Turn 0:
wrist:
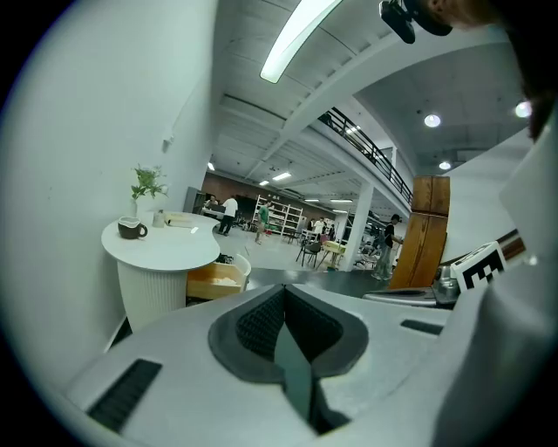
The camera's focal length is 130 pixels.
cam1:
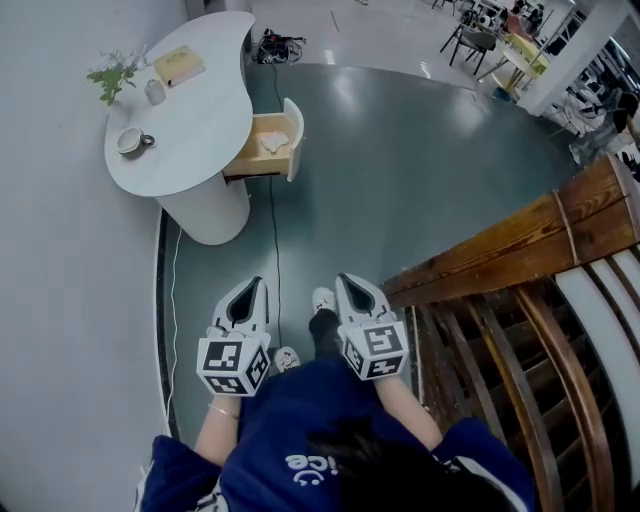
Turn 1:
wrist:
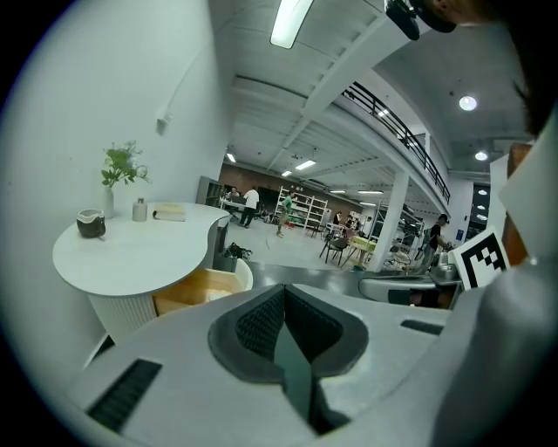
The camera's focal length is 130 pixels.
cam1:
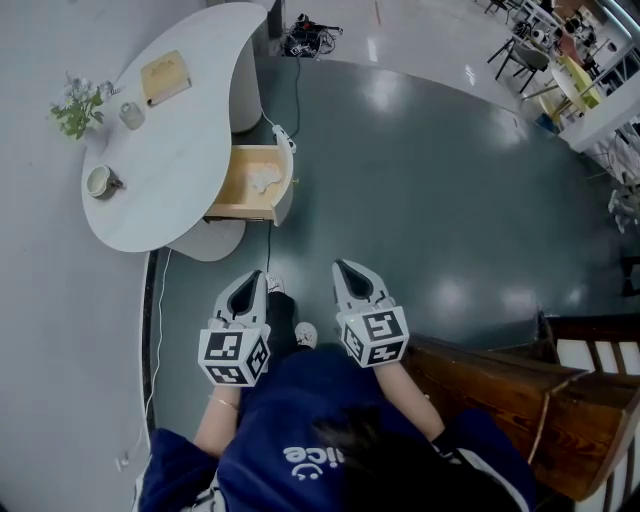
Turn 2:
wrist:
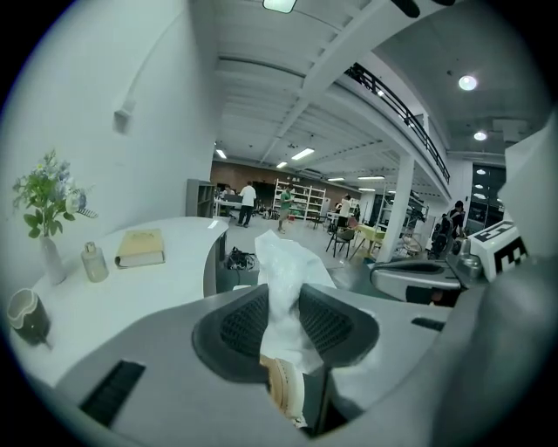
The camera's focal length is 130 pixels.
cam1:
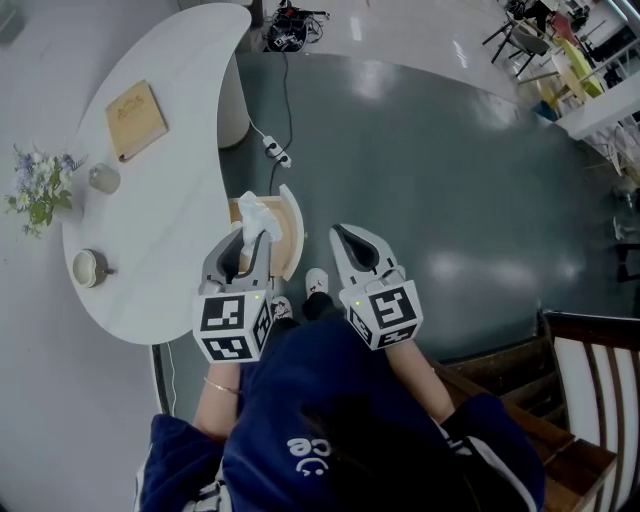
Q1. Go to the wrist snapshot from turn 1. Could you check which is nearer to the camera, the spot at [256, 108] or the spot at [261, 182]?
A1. It's the spot at [256, 108].

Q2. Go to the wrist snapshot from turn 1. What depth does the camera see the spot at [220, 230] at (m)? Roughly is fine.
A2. Looks like 1.7 m.

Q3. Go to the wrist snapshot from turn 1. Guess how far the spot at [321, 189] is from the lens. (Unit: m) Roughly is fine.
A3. Roughly 5.0 m.

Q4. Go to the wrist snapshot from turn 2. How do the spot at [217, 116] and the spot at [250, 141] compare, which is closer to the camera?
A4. That's the spot at [217, 116].

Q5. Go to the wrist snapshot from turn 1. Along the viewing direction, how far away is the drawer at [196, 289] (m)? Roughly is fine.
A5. The camera is 0.5 m from the drawer at [196, 289].

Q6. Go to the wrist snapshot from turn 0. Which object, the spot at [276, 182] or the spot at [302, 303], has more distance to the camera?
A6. Looks like the spot at [276, 182].

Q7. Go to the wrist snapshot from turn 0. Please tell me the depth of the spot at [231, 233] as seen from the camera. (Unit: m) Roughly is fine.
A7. 4.9 m, roughly.

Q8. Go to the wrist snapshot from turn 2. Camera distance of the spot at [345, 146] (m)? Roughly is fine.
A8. It's 3.0 m away.

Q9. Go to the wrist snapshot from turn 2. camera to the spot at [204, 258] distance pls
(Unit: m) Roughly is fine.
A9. Estimated at 0.4 m.

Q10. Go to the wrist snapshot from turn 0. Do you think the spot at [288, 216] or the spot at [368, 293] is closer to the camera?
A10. The spot at [368, 293].

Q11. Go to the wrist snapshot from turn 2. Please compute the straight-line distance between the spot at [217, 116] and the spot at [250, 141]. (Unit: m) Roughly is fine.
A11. They're about 2.3 m apart.

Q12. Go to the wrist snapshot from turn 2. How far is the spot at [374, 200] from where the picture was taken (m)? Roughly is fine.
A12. The camera is 4.4 m from the spot at [374, 200].

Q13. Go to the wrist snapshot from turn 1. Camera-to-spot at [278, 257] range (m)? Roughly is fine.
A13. 2.9 m, roughly.

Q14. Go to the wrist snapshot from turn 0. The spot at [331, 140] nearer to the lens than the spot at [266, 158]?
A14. Yes.

